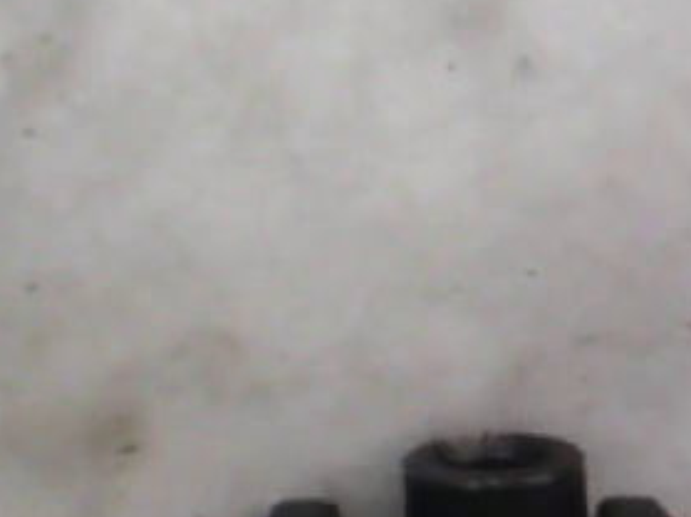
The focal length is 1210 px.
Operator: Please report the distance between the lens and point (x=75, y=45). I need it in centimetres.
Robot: 11.8 cm.
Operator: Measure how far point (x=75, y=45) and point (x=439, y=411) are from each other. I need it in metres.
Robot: 0.051 m.
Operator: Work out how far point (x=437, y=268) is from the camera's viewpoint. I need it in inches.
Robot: 4.8 in.
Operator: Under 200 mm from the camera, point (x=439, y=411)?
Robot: Yes.
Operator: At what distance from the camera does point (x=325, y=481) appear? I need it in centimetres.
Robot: 12.4 cm.
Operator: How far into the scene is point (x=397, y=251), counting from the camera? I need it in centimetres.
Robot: 12.2 cm.
